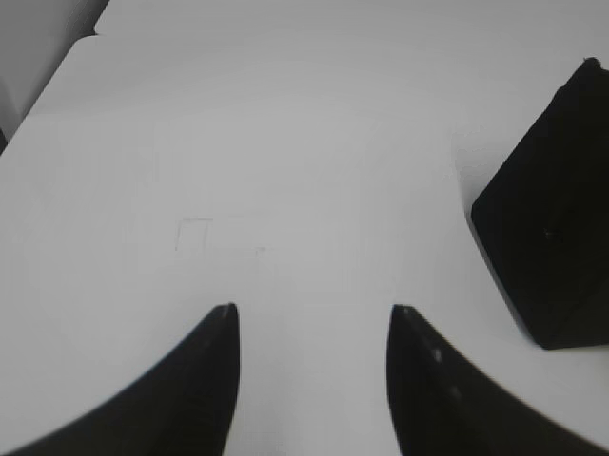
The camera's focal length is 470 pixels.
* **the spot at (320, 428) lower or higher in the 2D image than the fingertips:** lower
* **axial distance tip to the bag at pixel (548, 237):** 7.3 in
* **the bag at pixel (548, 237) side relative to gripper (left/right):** right
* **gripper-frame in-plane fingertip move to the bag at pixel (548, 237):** right by 6.2 in / down by 2.0 in
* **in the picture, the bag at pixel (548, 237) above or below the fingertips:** above
